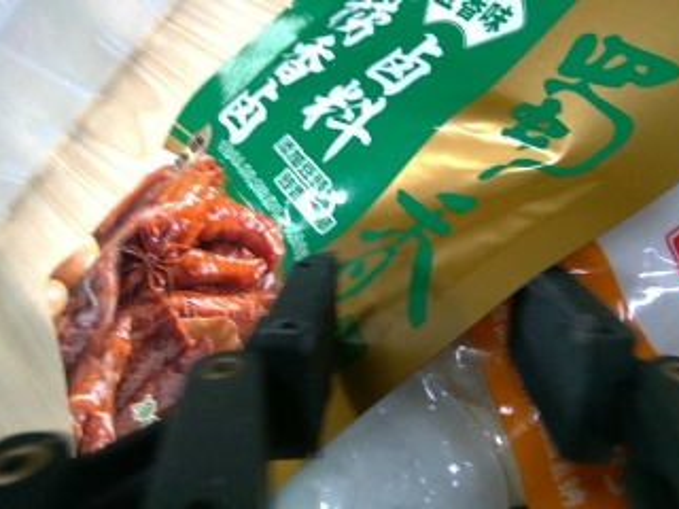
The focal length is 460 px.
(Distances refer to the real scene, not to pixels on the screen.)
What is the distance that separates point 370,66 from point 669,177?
92 millimetres

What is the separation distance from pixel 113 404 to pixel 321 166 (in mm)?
100

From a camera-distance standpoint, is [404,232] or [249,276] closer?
[404,232]

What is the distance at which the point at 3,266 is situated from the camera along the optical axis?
24.1 cm

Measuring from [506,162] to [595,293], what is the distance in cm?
4.2

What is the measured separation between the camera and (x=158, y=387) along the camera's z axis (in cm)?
13.8

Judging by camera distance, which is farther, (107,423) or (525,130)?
(107,423)

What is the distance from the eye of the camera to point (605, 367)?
0.211 feet

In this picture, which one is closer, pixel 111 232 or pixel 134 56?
pixel 111 232

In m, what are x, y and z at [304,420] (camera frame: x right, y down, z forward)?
(-0.006, 0.027, 0.076)

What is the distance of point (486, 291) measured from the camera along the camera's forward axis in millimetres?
86

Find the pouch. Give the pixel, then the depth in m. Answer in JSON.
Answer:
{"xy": [376, 128], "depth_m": 0.135}

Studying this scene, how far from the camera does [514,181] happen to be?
0.107 meters

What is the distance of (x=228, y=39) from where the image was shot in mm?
204

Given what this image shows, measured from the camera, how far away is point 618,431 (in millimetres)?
66

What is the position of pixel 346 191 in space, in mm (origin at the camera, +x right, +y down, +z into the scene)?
(2, -18, 135)

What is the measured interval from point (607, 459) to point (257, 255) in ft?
0.366

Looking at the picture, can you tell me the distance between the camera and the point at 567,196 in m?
0.096
